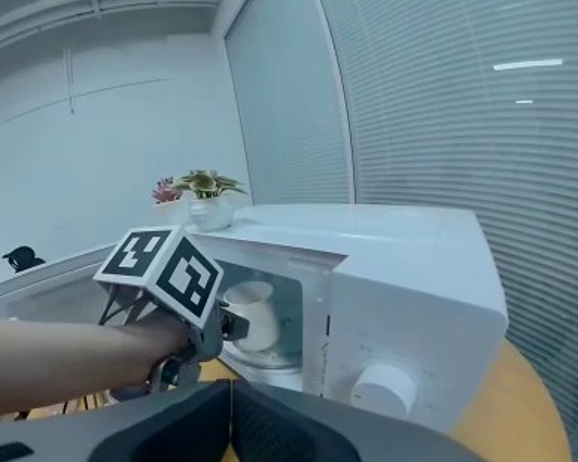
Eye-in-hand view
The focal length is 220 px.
### i need the depth for pixel (63, 237)
(in inches) Leave out the unit.
50

### Estimate how far from the lens pixel (224, 172) is. (in inches) Leave out the unit.
74

### What's the z-distance of pixel (237, 292) from the camera? (in inches) Leave out the unit.
14

### Which is closer to the camera if you compare pixel (300, 173) and pixel (96, 342)?
pixel (96, 342)

### Does pixel (261, 266) or pixel (216, 221) sit farther from the camera?
pixel (216, 221)

### distance pixel (96, 342) and pixel (224, 172)
(in inches) Leave out the unit.
75

